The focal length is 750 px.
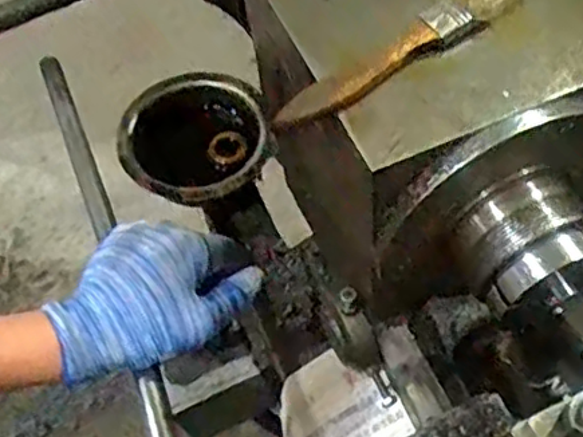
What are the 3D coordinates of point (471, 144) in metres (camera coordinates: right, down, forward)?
(0.083, -0.035, 0.342)

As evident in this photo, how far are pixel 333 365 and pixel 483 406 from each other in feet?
0.57

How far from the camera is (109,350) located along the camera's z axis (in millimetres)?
437

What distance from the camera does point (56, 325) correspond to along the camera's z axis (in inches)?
16.81

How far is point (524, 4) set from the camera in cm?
38.0

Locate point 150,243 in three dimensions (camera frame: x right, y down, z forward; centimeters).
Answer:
(-8.1, 1.4, 44.2)

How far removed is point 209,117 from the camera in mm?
707

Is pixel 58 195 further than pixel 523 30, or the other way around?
pixel 58 195

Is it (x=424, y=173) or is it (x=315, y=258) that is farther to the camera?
(x=315, y=258)

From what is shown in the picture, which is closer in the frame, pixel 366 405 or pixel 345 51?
pixel 345 51

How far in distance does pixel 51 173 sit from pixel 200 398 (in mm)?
1379

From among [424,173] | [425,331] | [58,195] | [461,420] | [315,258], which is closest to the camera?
[424,173]

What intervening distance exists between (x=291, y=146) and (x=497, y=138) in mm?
236

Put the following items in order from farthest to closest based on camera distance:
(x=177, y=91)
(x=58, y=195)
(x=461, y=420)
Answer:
1. (x=58, y=195)
2. (x=177, y=91)
3. (x=461, y=420)

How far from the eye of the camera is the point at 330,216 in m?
0.61

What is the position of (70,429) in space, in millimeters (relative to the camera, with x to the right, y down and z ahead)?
(-391, 376, 1360)

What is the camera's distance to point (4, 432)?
136.2 centimetres

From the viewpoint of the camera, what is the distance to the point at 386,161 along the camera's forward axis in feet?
1.11

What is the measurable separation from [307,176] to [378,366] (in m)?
0.16

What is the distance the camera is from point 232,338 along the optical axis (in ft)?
2.24

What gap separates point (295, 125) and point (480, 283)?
0.413 ft

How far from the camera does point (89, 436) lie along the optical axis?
1350mm

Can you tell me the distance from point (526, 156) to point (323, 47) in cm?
13.9
